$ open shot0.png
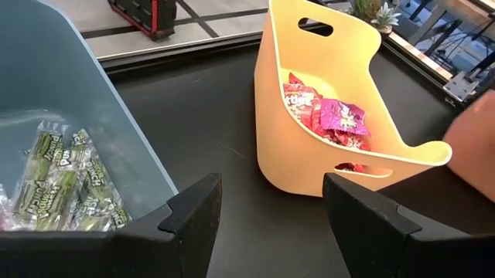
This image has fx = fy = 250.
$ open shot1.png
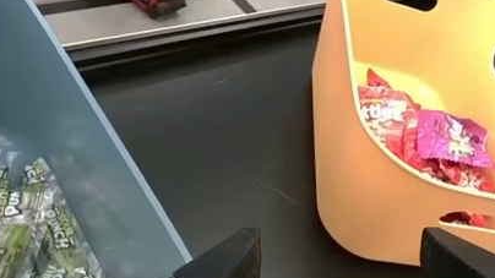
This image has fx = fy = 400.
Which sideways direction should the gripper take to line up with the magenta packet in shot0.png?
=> Right
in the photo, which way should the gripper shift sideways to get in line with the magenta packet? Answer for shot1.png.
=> Right
